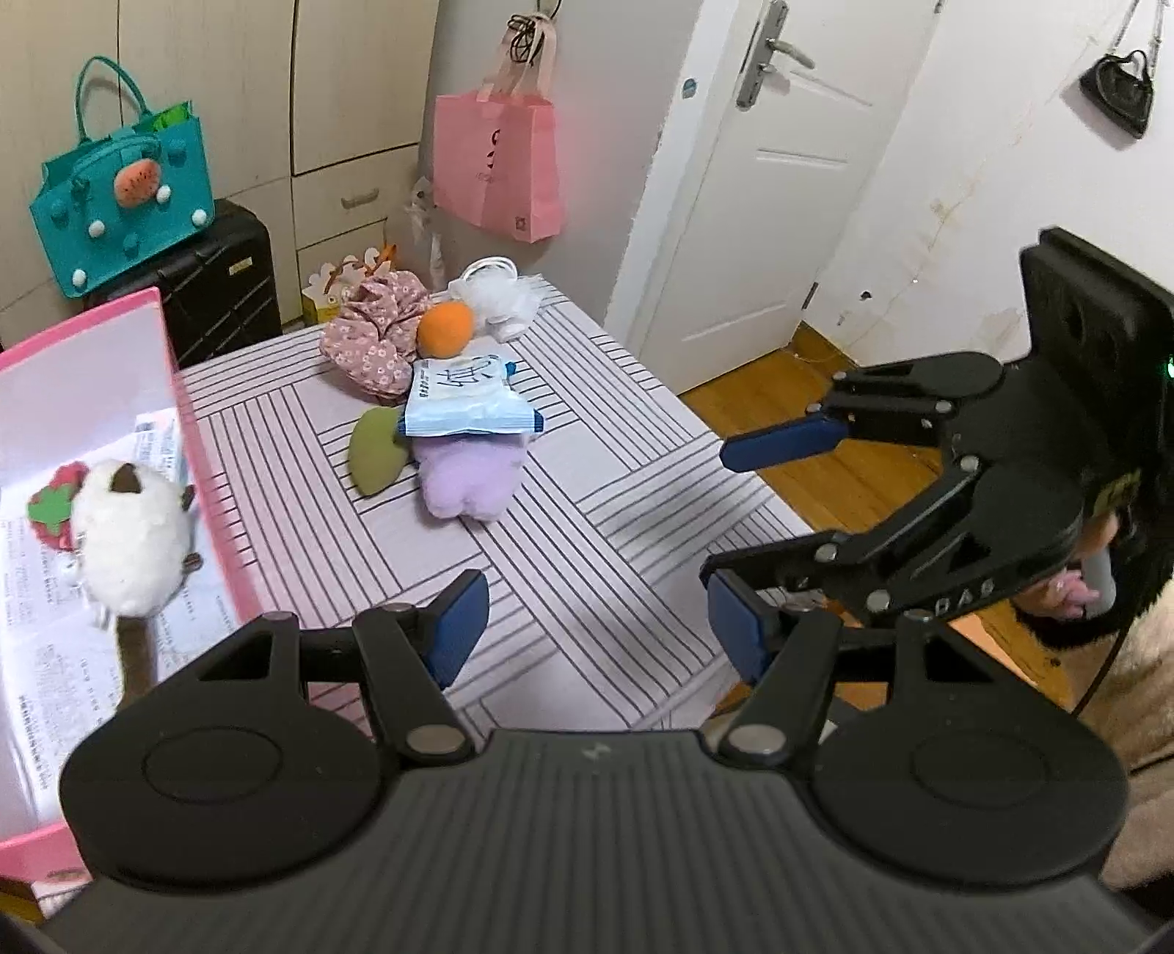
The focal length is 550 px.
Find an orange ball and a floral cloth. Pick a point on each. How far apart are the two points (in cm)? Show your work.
Orange ball: pixel (445, 329), depth ≈ 38.3 cm
Floral cloth: pixel (375, 338), depth ≈ 36.5 cm
Difference across the image ≈ 4.8 cm
Depth difference = 38.3 - 36.5 = 1.8 cm
Distance = sqrt(difference across the image^2 + depth difference^2) = sqrt(4.8^2 + 1.8^2) = 5.1 cm
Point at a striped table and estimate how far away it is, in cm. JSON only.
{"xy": [602, 470], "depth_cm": 38.9}
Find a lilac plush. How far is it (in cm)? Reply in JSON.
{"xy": [470, 478], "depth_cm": 30.4}
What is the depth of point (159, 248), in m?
0.618
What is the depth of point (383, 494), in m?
0.331
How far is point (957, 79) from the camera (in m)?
0.986
